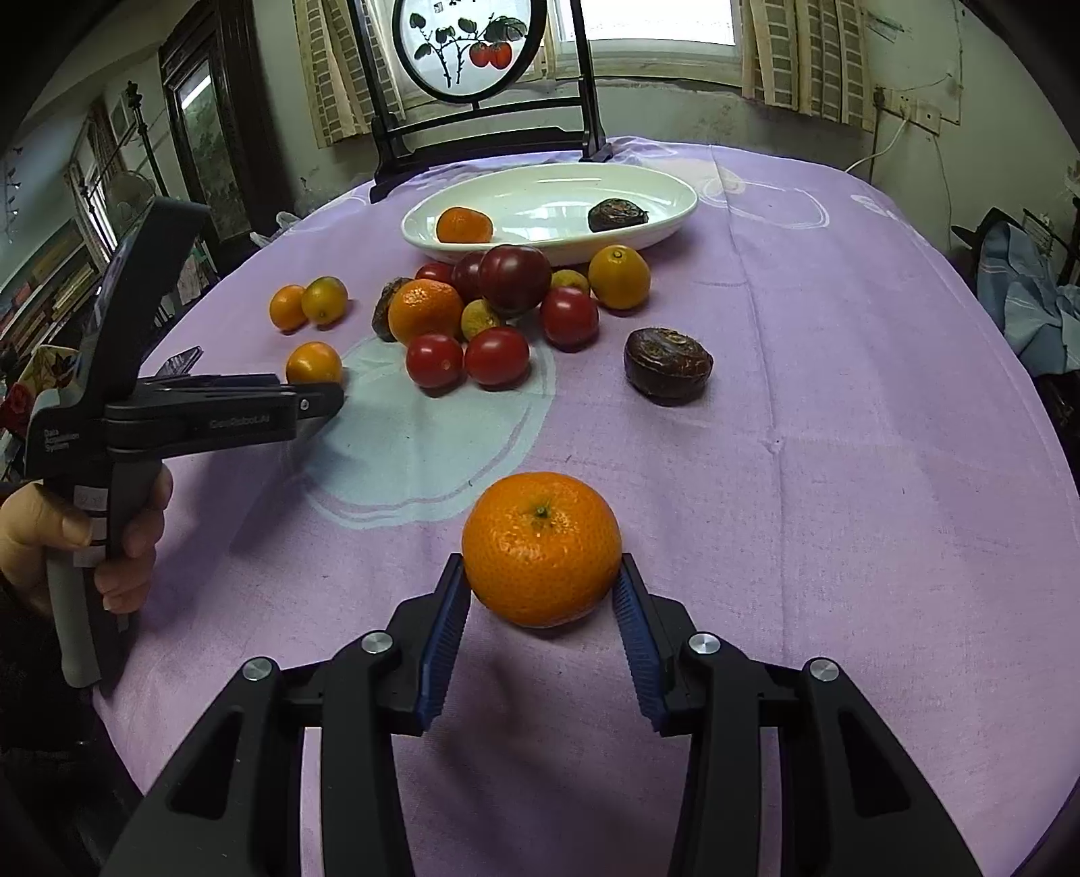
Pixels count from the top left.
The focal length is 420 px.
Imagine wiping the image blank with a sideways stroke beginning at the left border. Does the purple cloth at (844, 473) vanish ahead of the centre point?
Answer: no
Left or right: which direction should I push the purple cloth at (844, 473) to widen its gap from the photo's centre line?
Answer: right
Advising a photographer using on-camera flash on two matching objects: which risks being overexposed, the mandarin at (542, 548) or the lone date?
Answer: the mandarin
